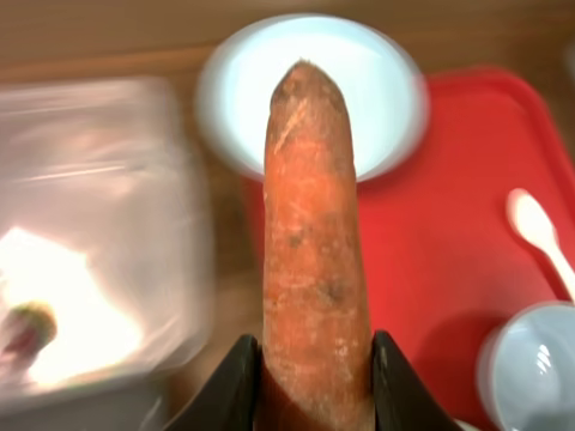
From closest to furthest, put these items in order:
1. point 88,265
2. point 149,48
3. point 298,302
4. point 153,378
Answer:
point 298,302
point 153,378
point 88,265
point 149,48

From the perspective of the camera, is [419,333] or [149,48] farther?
[149,48]

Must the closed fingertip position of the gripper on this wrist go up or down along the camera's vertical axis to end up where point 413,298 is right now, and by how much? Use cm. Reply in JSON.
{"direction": "down", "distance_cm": 3.7}

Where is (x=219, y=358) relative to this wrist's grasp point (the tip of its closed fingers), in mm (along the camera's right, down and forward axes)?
(-59, 79, 216)

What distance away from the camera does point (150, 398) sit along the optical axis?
0.300 m

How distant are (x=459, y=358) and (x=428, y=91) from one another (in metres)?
0.253

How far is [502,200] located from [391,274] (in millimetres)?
131

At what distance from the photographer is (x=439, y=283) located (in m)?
0.327

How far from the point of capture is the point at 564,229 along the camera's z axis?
1.116 ft

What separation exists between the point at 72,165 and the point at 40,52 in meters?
0.129

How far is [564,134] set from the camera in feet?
1.227

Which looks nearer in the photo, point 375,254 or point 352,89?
point 375,254

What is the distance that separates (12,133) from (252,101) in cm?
21.5

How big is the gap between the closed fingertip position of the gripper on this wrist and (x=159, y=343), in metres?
0.248

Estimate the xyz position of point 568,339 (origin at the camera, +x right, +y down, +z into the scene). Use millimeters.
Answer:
(230, 101, 298)

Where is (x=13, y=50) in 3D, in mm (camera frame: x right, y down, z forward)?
(-259, -156, 387)

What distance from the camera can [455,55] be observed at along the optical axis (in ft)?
1.314

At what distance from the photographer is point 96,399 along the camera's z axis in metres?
0.300

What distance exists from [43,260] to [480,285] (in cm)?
36.7

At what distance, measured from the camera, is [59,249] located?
1.087ft

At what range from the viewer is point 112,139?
0.364 m

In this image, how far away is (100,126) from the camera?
0.368 metres

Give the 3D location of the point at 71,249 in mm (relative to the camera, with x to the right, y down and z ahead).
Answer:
(-176, 28, 331)

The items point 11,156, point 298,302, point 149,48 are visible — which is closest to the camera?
point 298,302

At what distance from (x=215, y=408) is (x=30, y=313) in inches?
12.62

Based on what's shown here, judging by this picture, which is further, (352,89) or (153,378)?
(352,89)

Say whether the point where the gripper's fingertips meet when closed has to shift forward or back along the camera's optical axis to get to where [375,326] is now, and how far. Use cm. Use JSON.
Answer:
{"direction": "forward", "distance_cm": 22.2}
